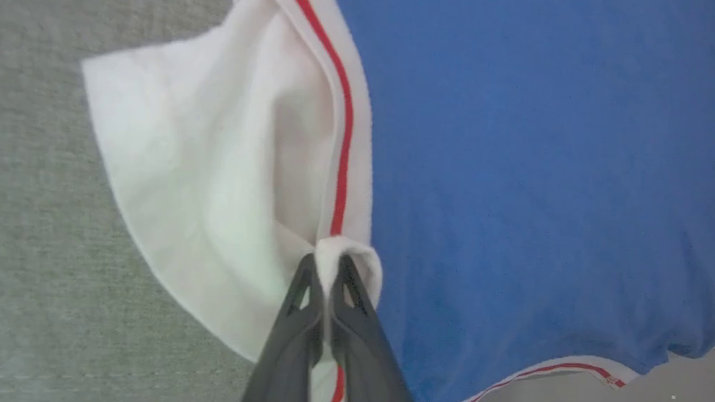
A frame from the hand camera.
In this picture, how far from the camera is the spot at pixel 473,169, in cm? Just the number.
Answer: 14.4
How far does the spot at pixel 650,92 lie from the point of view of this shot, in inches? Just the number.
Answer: 7.9
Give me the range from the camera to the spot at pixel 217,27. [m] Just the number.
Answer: 0.100
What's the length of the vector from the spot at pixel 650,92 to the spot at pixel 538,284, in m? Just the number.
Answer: 0.134
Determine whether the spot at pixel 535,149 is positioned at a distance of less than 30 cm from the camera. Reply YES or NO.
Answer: YES
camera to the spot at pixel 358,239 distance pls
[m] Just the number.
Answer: 0.115
